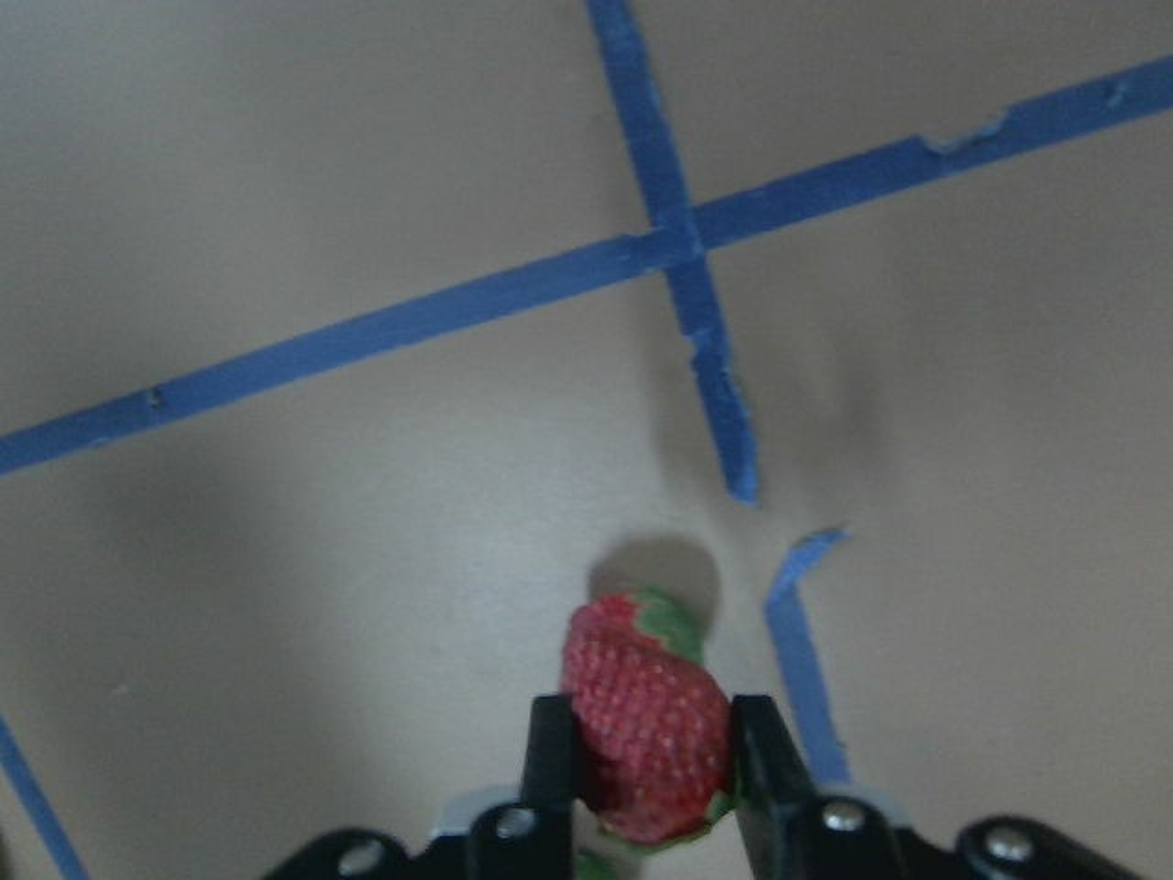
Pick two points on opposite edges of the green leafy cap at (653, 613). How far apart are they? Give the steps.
True size ≈ 2.2 cm
Opposite edges: (627, 595), (700, 644)
Size in the image = √((700 − 627)² + (644 − 595)²) = 88 px
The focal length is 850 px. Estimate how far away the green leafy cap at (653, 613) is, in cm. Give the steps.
Depth = focal length × true size ÷ size in the image = 850 × 2.2 ÷ 88 = 21.3 cm
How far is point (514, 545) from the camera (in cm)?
21.5
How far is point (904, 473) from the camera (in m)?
0.196
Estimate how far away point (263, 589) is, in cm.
23.0
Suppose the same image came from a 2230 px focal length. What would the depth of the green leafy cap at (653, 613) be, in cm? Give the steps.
Depth = focal length × true size ÷ size in the image = 2230 × 2.2 ÷ 88 = 55.8 cm
